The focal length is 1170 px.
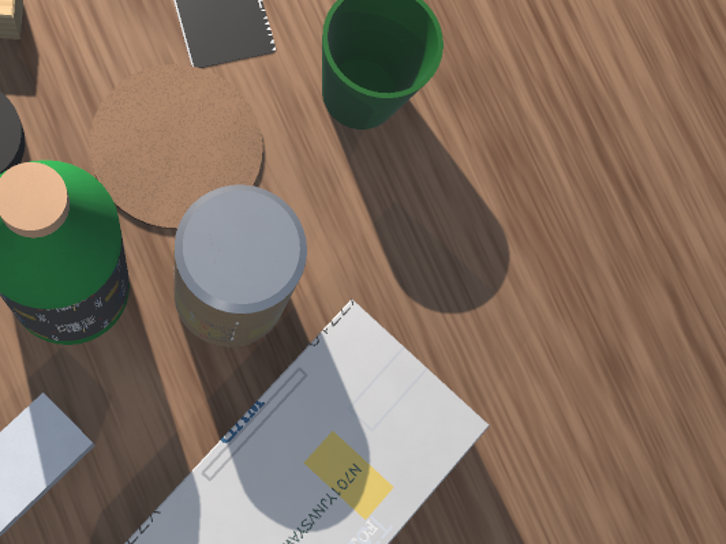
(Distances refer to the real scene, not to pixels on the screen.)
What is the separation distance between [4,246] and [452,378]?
293 mm

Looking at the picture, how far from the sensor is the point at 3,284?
54.0 cm

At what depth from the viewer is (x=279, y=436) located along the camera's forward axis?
635mm

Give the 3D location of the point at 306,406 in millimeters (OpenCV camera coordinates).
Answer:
(-31, 74, 641)

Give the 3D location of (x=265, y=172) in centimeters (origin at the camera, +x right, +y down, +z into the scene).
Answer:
(-6.0, -6.1, 71.6)

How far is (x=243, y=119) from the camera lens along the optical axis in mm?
717

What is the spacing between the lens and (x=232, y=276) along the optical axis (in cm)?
57.6

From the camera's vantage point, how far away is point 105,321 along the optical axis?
25.61 inches

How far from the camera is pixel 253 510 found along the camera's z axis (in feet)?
2.05

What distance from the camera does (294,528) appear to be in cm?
62.6

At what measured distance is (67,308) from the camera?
57.0cm

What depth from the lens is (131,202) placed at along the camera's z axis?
69.5 centimetres

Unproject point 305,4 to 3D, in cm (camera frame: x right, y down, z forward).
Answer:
(-3.7, -17.0, 74.4)
